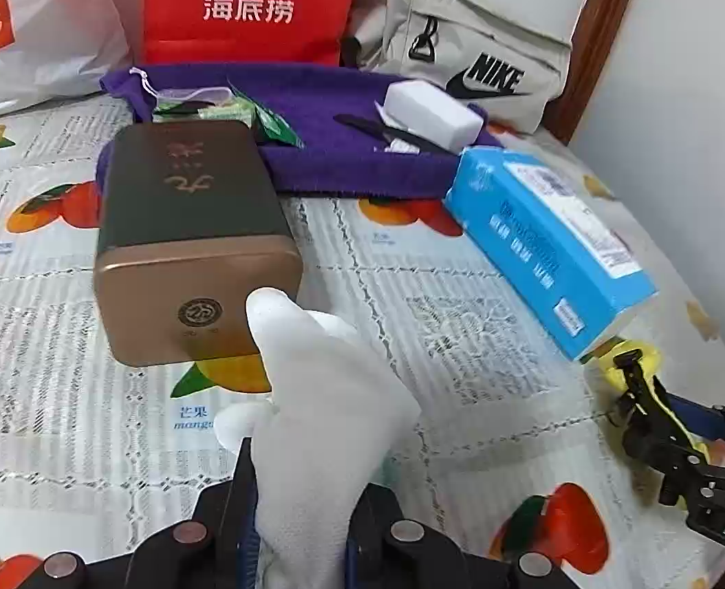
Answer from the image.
In this image, the depth of the white block @ column 433, row 104 is roughly 35.2cm.
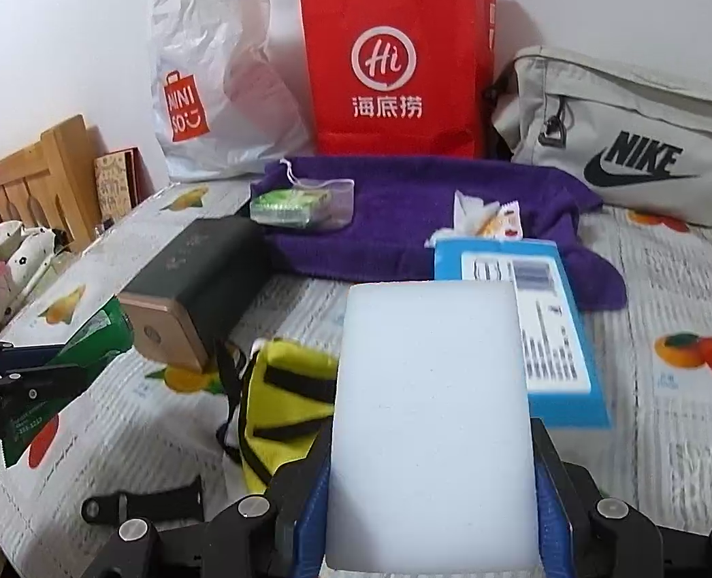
In this image, the depth of the white foam sponge @ column 432, row 430 is roughly 9.2cm.
